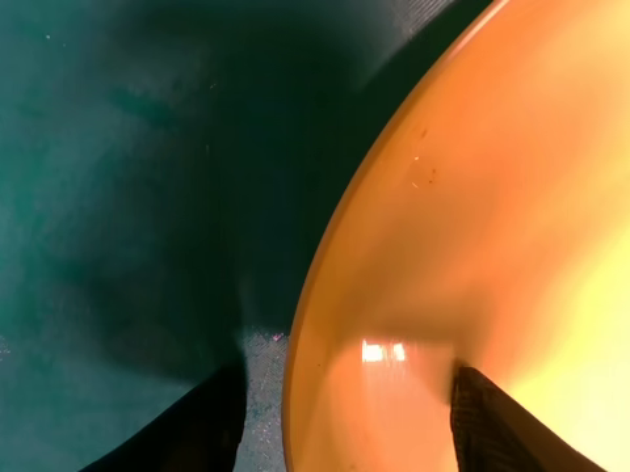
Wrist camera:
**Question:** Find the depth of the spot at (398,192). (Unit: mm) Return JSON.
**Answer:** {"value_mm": 77}

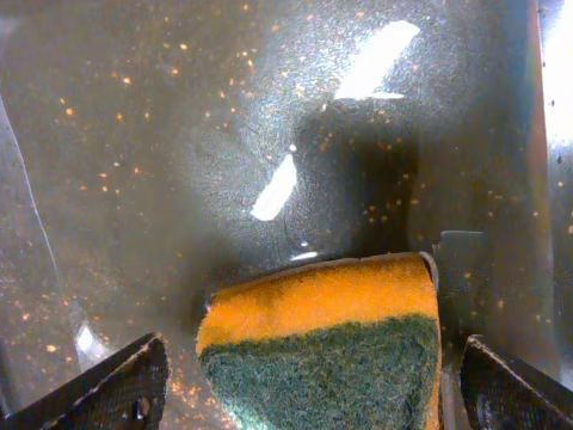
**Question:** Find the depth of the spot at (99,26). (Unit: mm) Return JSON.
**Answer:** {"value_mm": 101}

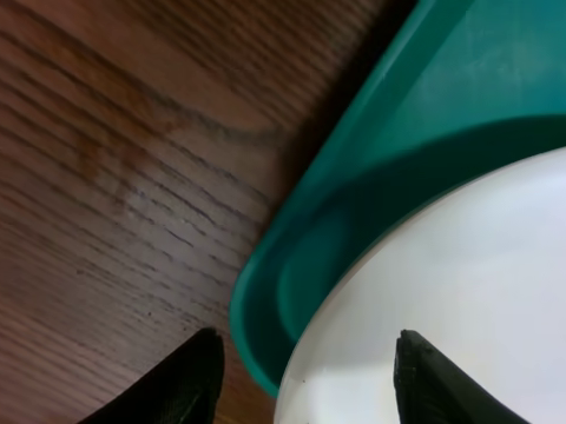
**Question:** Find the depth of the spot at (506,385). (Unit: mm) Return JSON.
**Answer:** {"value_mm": 132}

